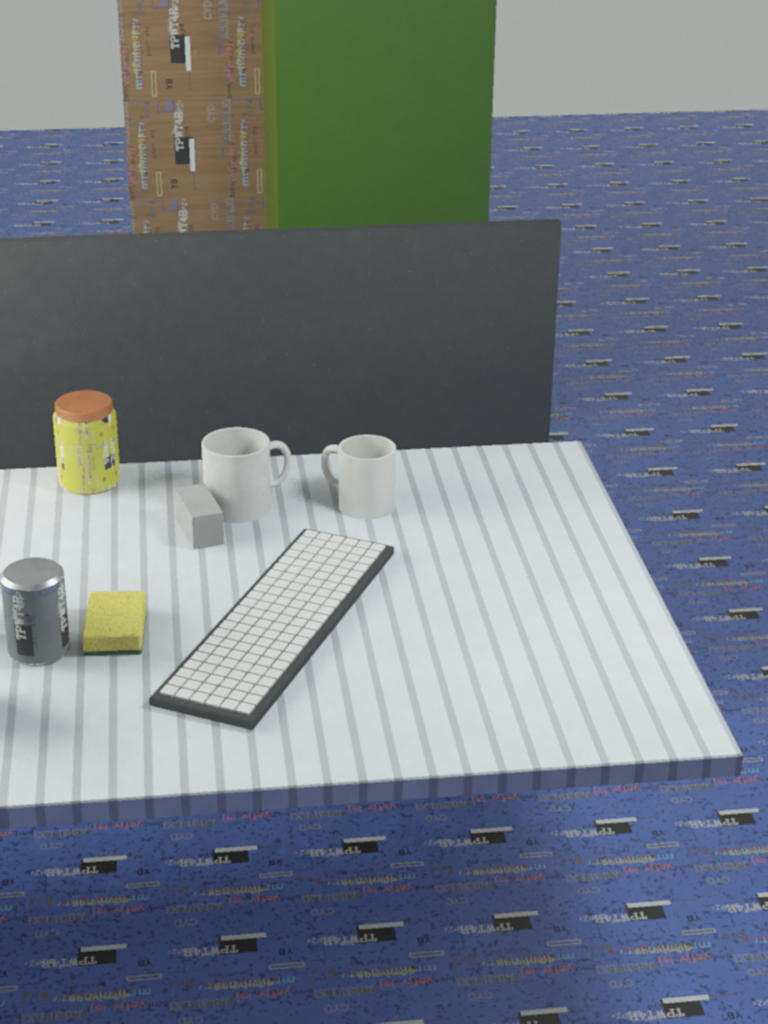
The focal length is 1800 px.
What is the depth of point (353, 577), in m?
2.272
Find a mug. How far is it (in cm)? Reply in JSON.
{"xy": [241, 472], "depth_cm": 239.7}
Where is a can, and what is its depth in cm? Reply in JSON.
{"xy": [35, 611], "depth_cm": 207.7}
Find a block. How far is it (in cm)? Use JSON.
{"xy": [199, 516], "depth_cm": 234.5}
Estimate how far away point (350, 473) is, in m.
2.418
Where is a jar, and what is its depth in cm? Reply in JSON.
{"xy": [86, 442], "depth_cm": 245.4}
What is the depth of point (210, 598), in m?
2.256
